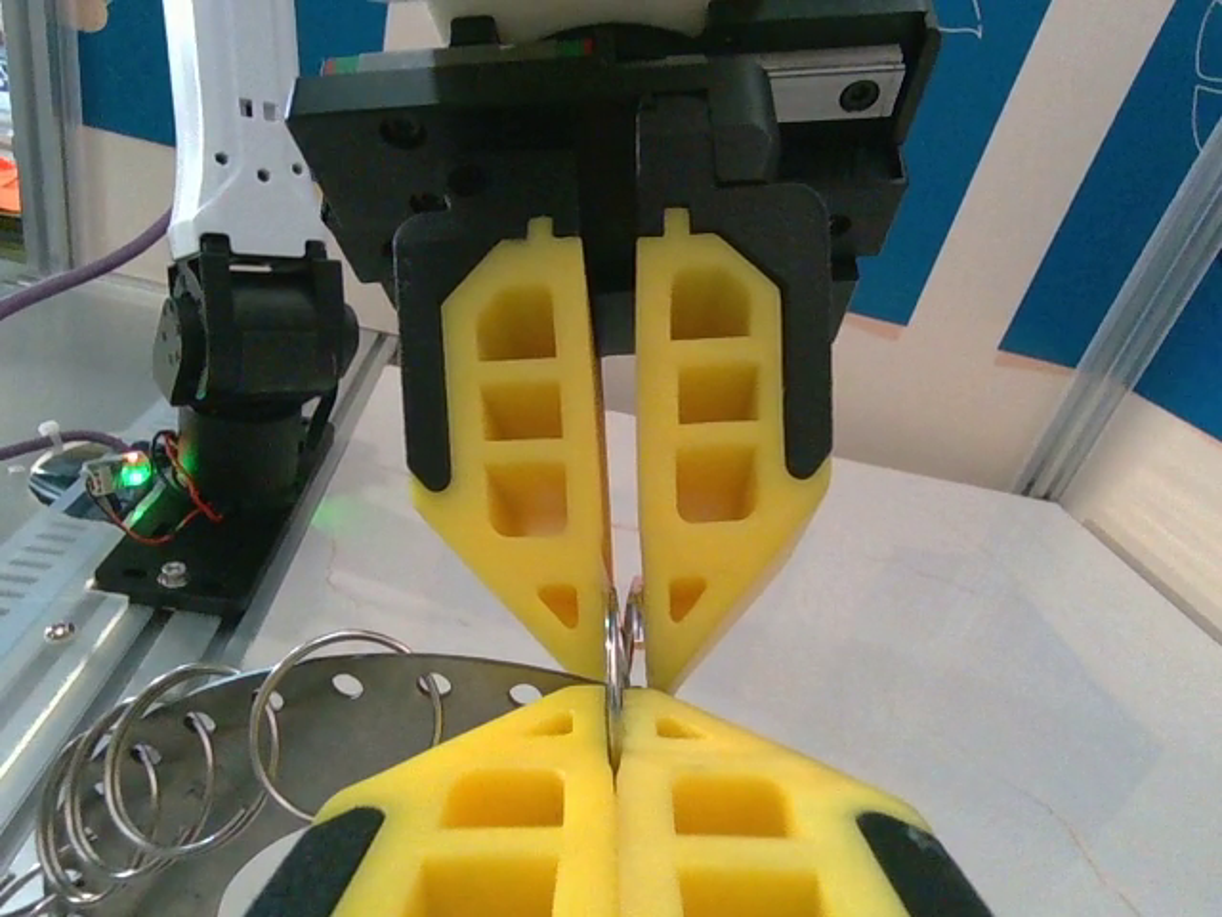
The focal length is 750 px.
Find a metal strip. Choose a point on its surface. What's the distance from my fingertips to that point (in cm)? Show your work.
Where the fingertips would meet: pixel (617, 727), depth ≈ 9.4 cm
Metal strip: pixel (1186, 243), depth ≈ 71.6 cm
Ahead = object depth - fingertip depth = 71.6 - 9.4 = 62.2 cm
Right of the fingertips ≈ 55.7 cm
Down from the fingertips ≈ -24.1 cm
Total distance = sqrt(ahead^2 + right^2 + down^2) = sqrt(62.2^2 + 55.7^2 + (-24.1)^2) = 86.9 cm
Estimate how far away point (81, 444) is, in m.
0.438
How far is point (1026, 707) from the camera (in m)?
0.458
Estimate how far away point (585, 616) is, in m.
0.100
